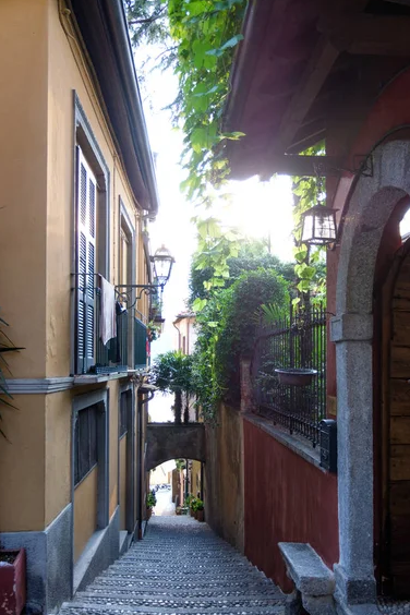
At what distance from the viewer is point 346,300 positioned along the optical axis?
4394 millimetres

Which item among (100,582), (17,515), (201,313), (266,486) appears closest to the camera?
(17,515)

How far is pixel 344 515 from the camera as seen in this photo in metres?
4.26

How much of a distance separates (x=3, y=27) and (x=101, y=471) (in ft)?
15.8

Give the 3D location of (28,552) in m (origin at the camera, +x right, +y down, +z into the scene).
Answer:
(-1.22, 1.69, 3.83)

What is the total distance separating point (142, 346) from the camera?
1089cm

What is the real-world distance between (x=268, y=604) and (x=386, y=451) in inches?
76.5

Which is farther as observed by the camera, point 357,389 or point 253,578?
point 253,578

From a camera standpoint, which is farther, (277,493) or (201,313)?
(201,313)

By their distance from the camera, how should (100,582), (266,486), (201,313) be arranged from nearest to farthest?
(100,582) → (266,486) → (201,313)

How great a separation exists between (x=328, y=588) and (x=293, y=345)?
119 inches

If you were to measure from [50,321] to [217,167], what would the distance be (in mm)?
1994

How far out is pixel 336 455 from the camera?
4.50 metres

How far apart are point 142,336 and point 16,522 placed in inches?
276

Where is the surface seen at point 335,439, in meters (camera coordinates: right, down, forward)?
(1.06, 1.08, 4.51)

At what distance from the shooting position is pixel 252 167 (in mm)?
4912

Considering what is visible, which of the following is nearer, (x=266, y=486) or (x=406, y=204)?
(x=406, y=204)

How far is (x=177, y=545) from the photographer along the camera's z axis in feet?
35.9

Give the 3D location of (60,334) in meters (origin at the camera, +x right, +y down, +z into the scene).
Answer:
(-1.15, 0.21, 4.40)

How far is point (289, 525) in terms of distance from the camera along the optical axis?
5.97 m

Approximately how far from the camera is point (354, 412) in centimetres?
429

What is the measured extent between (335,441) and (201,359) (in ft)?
26.2

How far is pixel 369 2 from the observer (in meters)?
3.12
